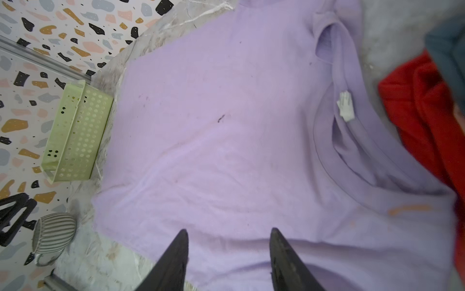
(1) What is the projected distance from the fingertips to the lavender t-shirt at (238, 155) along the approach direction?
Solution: roughly 15.8 cm
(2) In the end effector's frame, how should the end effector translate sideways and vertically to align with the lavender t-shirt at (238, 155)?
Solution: 1.7 cm to the right, then 4.1 cm down
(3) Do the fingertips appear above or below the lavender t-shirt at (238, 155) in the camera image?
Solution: below
